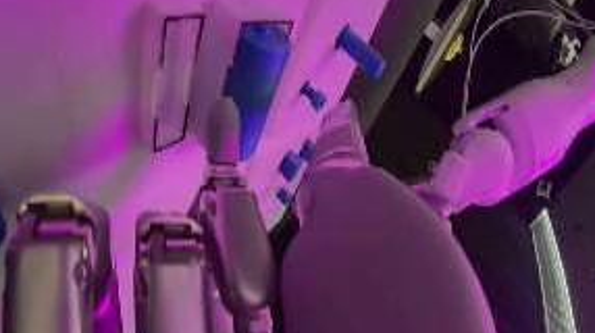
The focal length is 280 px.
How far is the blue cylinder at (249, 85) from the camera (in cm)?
13.5
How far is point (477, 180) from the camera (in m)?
0.320
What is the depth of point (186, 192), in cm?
19.2
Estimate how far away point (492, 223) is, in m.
1.815
